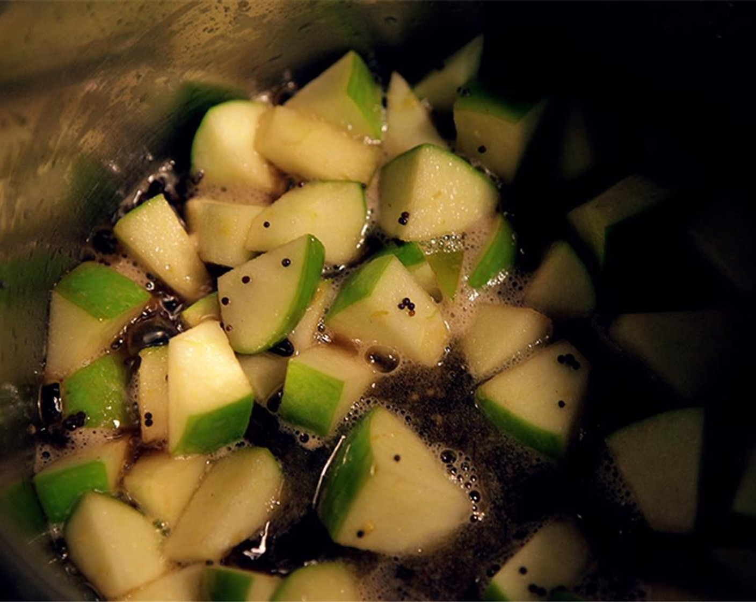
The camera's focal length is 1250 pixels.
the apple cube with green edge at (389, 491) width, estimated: 2.5 centimeters
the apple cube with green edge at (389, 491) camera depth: 21.4 centimeters
